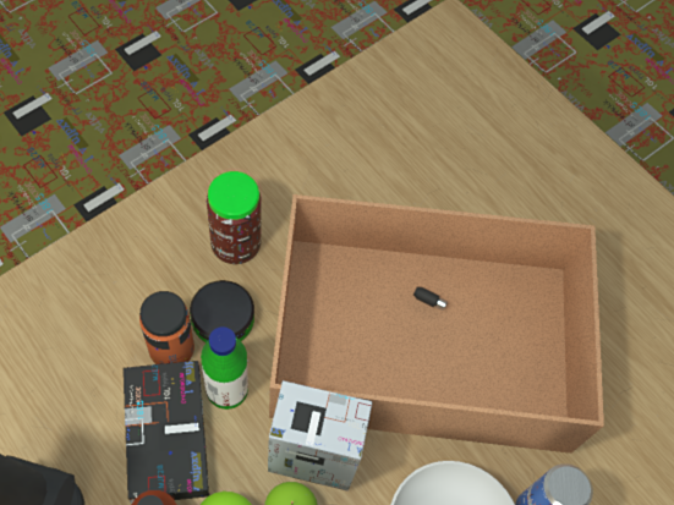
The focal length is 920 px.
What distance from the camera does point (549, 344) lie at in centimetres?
123.2

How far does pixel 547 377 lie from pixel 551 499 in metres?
0.23

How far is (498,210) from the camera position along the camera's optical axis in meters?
1.32

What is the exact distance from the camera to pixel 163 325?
42.08 inches

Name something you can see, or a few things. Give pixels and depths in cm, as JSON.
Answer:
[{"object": "bottle", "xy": [225, 369], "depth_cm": 104.2}, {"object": "jar", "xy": [234, 217], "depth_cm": 113.4}, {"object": "can", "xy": [222, 309], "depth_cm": 118.3}]

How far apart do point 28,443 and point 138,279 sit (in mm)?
260

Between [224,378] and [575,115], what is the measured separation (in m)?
0.69

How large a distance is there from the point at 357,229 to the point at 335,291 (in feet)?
0.29

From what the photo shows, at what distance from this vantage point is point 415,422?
1118 mm

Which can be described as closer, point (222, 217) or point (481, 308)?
point (222, 217)

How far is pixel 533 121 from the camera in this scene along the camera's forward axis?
1.40m

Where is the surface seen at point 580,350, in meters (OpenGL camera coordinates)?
(0.300, -0.122, -1.165)

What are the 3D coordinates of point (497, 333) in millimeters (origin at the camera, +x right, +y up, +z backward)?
(211, -107, -1233)

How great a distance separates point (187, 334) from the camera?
1111 mm

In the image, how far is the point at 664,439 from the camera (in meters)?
1.19

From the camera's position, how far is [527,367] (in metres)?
1.22
